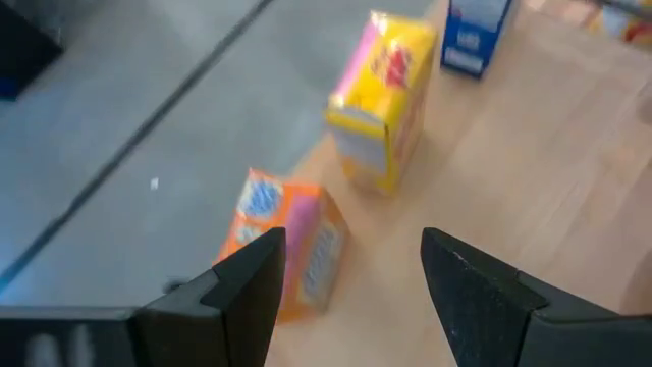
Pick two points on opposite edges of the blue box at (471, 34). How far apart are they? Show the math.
Physical size ≈ 4.1 cm
Opposite edges: (445, 30), (498, 39)
Size in pixels = √((498 − 445)² + (39 − 30)²) = 54 px
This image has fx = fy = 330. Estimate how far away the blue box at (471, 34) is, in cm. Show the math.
Distance = focal length × physical size / size in pixels = 330 × 4.1 / 54 = 25.1 cm
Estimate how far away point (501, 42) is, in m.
0.277
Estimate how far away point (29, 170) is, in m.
1.812
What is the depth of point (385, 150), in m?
0.187
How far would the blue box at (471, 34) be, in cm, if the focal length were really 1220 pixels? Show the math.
Distance = focal length × physical size / size in pixels = 1220 × 4.1 / 54 = 92.6 cm
